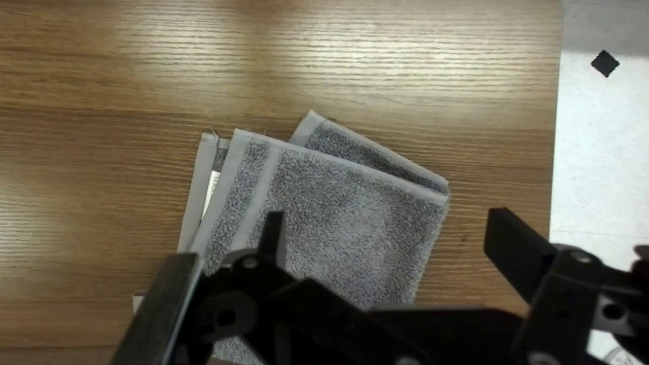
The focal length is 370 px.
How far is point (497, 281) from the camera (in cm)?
30.2
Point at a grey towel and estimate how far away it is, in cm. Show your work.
Location: (366, 217)
Endpoints: (213, 198), (427, 259)
Span in pixels = √((427 − 213)² + (259 − 198)²) = 223 px
Real span ≈ 17.5 cm
Distance = focal length × real span / span in pixels = 370 × 17.5 / 223 = 29.0 cm
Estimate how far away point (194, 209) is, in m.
0.297
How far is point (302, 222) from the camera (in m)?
0.291
